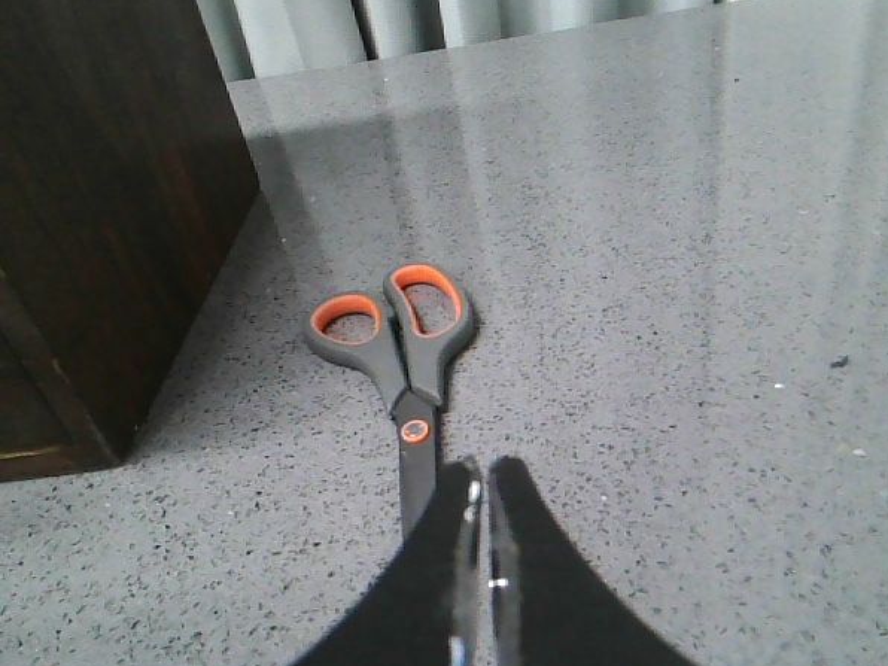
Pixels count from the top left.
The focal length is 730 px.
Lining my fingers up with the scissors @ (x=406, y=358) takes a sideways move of 0.03 m left.
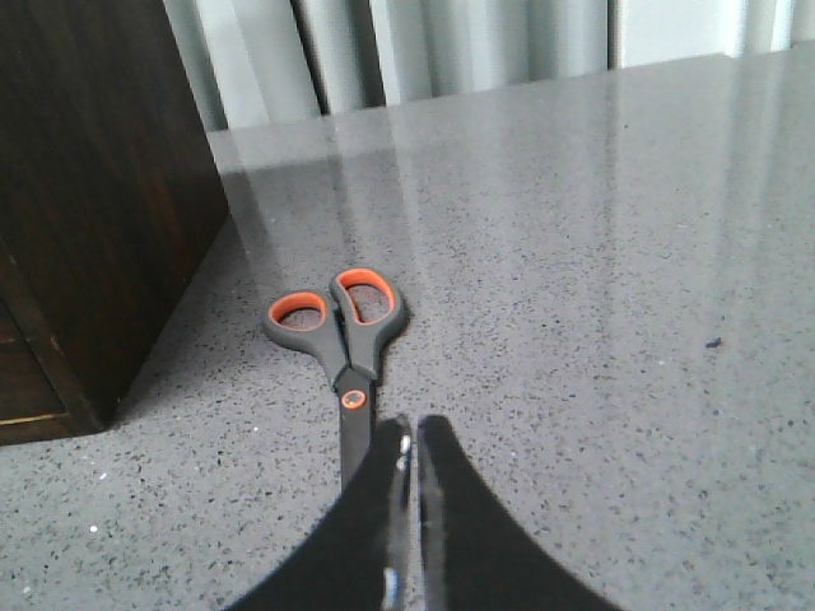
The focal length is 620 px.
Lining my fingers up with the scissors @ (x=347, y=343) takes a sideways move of 0.03 m left.
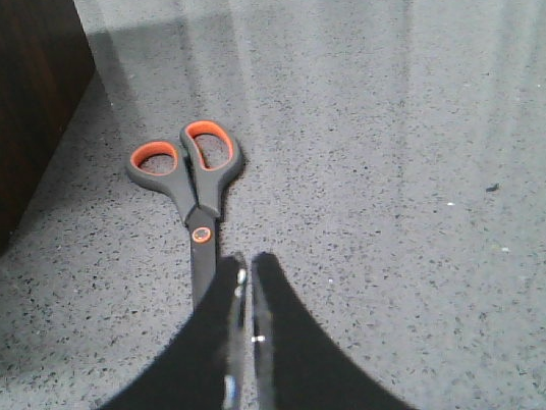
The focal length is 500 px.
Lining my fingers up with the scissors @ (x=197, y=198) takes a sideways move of 0.03 m left.
